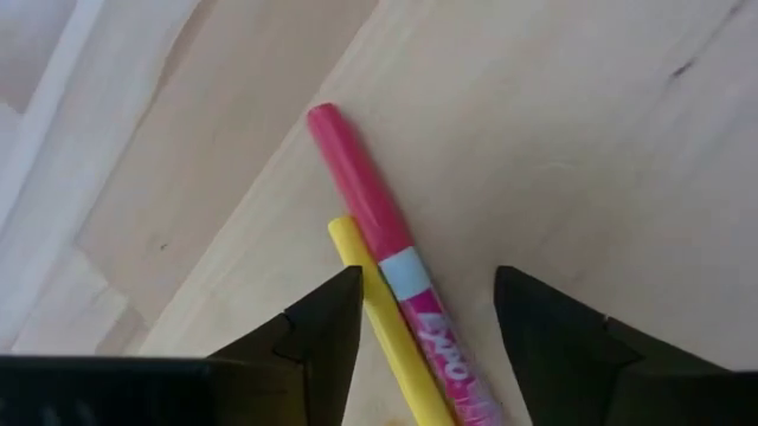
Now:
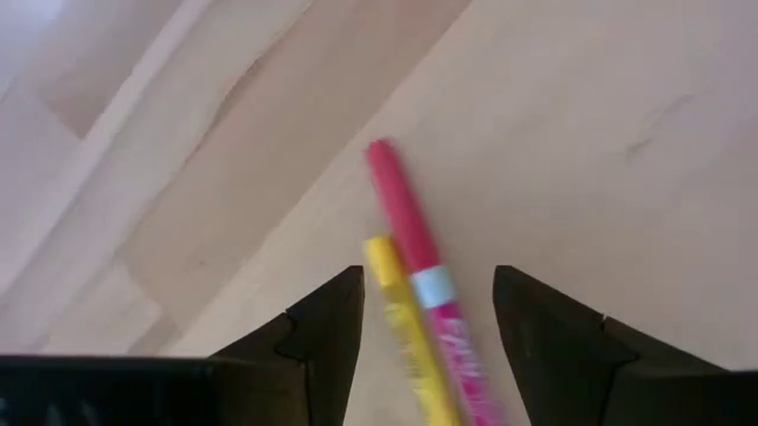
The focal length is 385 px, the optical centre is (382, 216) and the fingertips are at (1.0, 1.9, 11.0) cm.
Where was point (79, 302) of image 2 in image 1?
[44, 294]
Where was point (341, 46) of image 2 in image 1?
out of view
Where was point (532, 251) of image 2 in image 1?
[520, 224]
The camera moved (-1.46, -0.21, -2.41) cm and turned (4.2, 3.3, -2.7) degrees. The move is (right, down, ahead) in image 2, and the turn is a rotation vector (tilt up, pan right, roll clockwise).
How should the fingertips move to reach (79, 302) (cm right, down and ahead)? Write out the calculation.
In image 1: (44, 294)
Lens distortion: small
With the camera's turn undone = (44, 294) rotated by (-4.2, -3.3, 2.7) degrees = (-8, 311)
Parallax in x = -8 − 79 = -87 px
Pixels from centre = -8 − 382 = -390 px
Depth = (focal length × move right − pixels from centre × move ahead) ÷ parallax = (385 × (-1.46) − (-390) × (-2.41)) ÷ (-87) = (-562.1 − 939.9) ÷ (-87) = -1502 ÷ (-87) = 17.3 cm
Right of the camera ≈ -13.8 cm
Down from the camera ≈ 3.9 cm
From the fingertips = (right, down, depth) − fingertips = (-13.8, 3.9, 17.3) − (1.0, 1.9, 11.0) = (-14.8, 2.0, 6.3) cm
Between the fingers? no
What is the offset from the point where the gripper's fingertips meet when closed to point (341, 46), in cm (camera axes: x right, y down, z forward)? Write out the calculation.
In image 1: out of view, so can't triangulate
Estimated depth ≈ 14.4 cm
Right of the camera = (x − centre x) × depth ÷ focal length = (341 − 382) × 14.4 ÷ 385 = -1.5 cm
Down from the camera = (y − centre y) × depth ÷ focal length = (46 − 216) × 14.4 ÷ 385 = -6.4 cm
From the fingertips = (right, down, depth) − fingertips = (-1.5, -6.4, 14.4) − (1.0, 1.9, 11.0) = (-2.5, -8.3, 3.4) cm
Between the fingers? no
